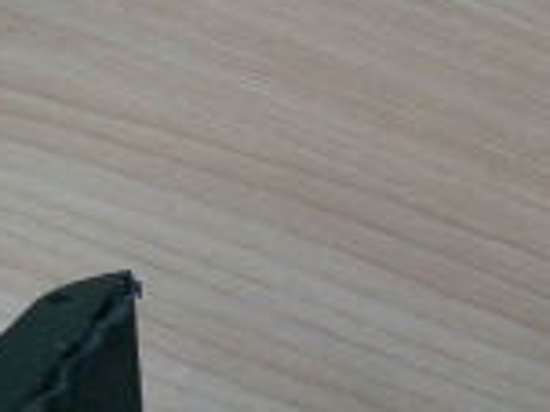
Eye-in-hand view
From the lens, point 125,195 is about 0.170 m away.
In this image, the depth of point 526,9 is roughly 0.225 m.
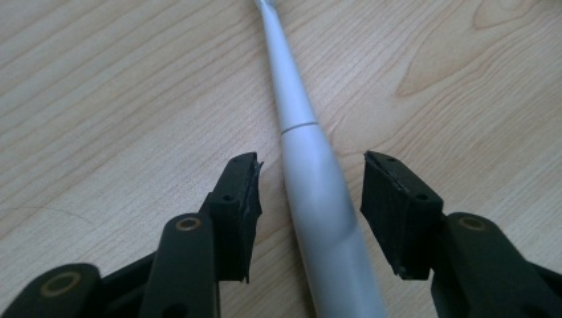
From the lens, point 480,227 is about 0.065 m away.
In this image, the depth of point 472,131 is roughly 0.136 m.
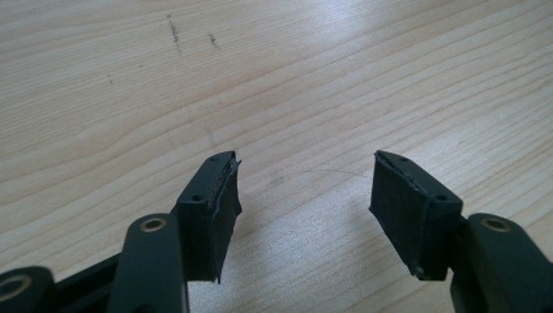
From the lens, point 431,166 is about 0.126 m away.
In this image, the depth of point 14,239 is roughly 0.122 m.
